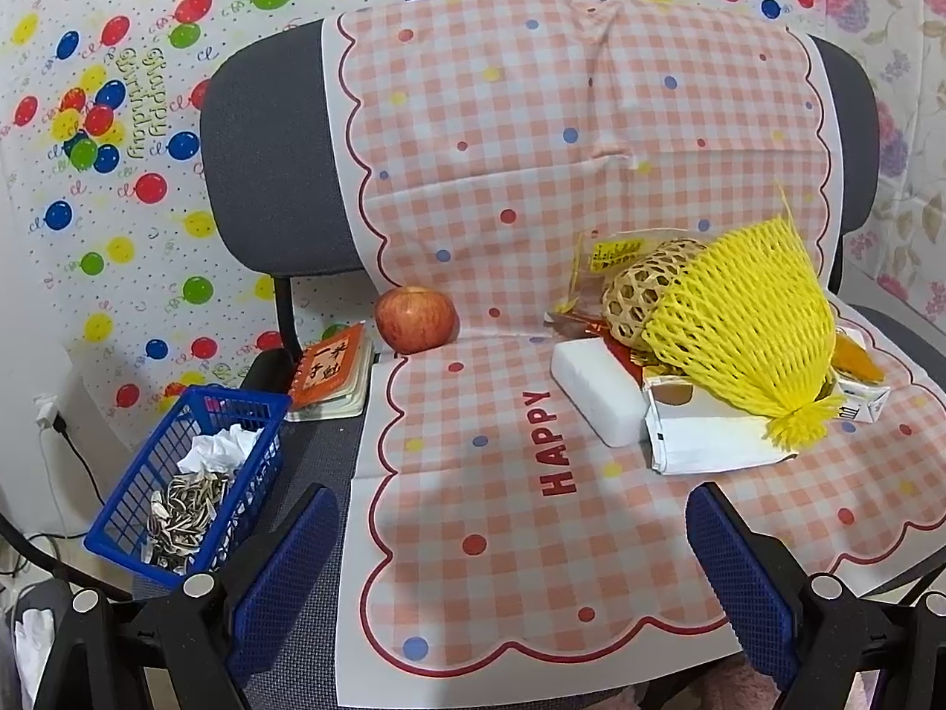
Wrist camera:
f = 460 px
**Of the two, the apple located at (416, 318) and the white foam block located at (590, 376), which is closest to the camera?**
white foam block

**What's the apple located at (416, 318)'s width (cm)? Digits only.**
7.9

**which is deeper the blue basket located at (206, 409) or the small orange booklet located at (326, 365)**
small orange booklet

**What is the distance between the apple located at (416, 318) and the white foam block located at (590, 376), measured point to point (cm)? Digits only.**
19.0

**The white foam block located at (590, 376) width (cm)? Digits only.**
4.5

